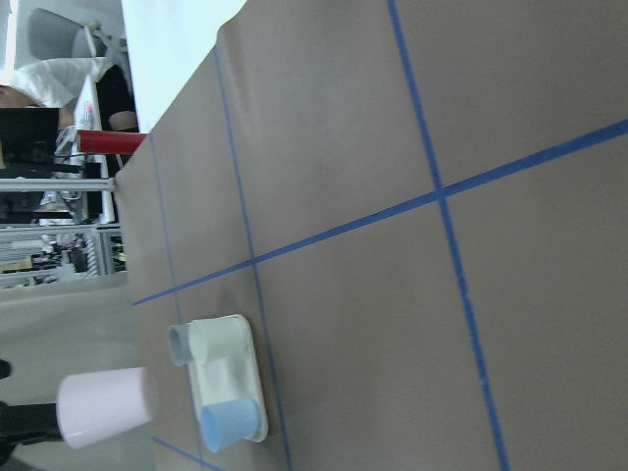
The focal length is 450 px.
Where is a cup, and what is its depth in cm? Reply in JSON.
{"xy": [230, 421], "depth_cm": 74.4}
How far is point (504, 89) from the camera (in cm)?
39.0
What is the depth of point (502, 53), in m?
0.389
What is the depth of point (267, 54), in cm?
68.4
